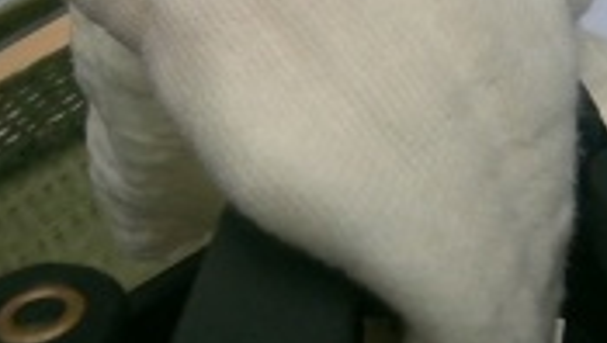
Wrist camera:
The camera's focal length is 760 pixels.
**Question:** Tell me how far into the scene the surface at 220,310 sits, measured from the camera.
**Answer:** roughly 0.065 m

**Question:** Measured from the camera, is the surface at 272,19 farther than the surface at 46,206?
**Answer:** nope

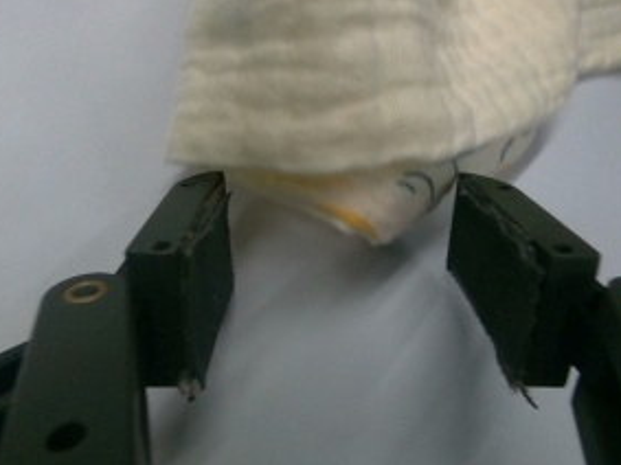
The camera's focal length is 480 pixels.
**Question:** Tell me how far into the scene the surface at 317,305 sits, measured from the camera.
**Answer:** roughly 0.108 m

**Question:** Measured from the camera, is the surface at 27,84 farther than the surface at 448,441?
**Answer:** yep

